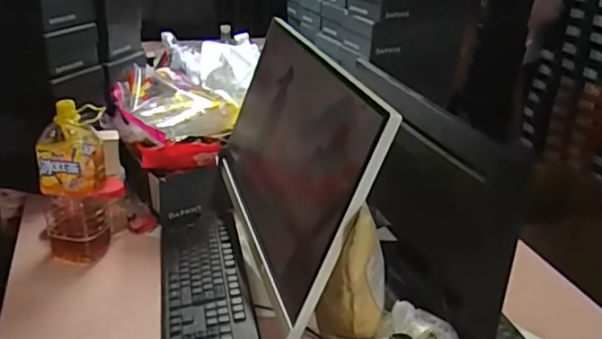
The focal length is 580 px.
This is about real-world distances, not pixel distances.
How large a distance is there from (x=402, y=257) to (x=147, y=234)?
0.509 m

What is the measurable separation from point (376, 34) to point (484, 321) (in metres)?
0.941

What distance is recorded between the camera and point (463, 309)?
860mm

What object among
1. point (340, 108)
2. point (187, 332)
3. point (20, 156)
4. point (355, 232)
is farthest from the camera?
point (20, 156)

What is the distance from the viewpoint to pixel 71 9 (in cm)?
109.7

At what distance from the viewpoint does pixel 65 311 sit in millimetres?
989

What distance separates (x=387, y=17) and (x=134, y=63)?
685 millimetres

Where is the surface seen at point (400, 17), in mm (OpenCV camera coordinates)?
(268, -411, 1566)

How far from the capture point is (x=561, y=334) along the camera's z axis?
1130 mm

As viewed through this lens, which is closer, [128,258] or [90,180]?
[90,180]

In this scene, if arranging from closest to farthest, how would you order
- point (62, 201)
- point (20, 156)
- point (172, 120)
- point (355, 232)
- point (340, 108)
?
point (355, 232), point (340, 108), point (62, 201), point (20, 156), point (172, 120)

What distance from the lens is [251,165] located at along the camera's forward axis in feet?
3.861

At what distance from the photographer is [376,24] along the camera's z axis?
1560 millimetres

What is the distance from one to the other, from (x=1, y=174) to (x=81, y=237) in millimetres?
298

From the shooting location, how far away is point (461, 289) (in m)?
0.851

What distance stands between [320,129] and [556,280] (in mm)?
578

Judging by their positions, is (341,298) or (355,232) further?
(341,298)

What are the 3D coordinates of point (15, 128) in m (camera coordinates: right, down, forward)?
(-0.568, -0.082, 1.153)

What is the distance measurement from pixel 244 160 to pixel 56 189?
37.9 centimetres

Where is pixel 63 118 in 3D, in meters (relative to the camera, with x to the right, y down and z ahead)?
(-0.386, -0.083, 0.940)

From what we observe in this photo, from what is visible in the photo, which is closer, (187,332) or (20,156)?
(187,332)

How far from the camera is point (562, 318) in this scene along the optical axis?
1.118 metres

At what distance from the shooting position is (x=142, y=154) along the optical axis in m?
1.143
